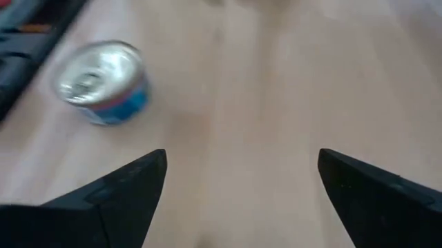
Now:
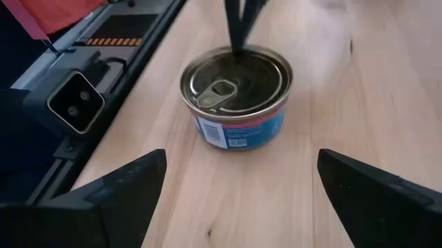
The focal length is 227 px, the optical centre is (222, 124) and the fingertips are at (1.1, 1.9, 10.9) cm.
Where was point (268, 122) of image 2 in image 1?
[129, 100]
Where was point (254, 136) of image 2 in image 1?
[122, 113]
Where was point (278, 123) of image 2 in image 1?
[141, 98]
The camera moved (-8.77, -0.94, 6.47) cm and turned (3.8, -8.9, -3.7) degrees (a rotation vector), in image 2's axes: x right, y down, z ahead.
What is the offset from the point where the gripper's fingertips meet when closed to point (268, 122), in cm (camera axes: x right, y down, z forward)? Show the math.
In image 1: (129, 100)
Lens distortion: small
Corrected for the turn = (129, 100) rotated by (-3.8, 8.9, 3.7) degrees = (170, 111)
Disparity in x = 170 - 268 = -98 px
Pixels from centre = 170 - 222 = -52 px
Depth = (focal length * move right - pixels from centre * move ahead) / disparity = (227 * (-8.77) - (-52) * 6.47) / (-98) = (-1990.79 - (-336.44)) / (-98) = -1654.35 / (-98) = 16.9 cm
Right of the camera = (x - centre x) * depth / focal length = (268 - 222) * 16.9 / 227 = 3.4 cm
Down from the camera = (y - centre y) * depth / focal length = (122 - 124) * 16.9 / 227 = -0.1 cm
From the fingertips = (right, down, depth) - fingertips = (3.4, -0.1, 16.9) - (1.1, 1.9, 10.9) = (2.3, -2.0, 6.0) cm
Between the fingers? no
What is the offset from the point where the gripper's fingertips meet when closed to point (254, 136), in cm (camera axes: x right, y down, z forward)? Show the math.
In image 1: (122, 113)
Lens distortion: small
Corrected for the turn = (122, 113) rotated by (-3.8, 8.9, 3.7) degrees = (162, 123)
Disparity in x = 162 - 254 = -92 px
Pixels from centre = 162 - 222 = -60 px
Depth = (focal length * move right - pixels from centre * move ahead) / disparity = (227 * (-8.77) - (-60) * 6.47) / (-92) = (-1990.79 - (-388.2)) / (-92) = -1602.59 / (-92) = 17.4 cm
Right of the camera = (x - centre x) * depth / focal length = (254 - 222) * 17.4 / 227 = 2.5 cm
Down from the camera = (y - centre y) * depth / focal length = (136 - 124) * 17.4 / 227 = 0.9 cm
From the fingertips = (right, down, depth) - fingertips = (2.5, 0.9, 17.4) - (1.1, 1.9, 10.9) = (1.4, -1.0, 6.5) cm
Between the fingers? no
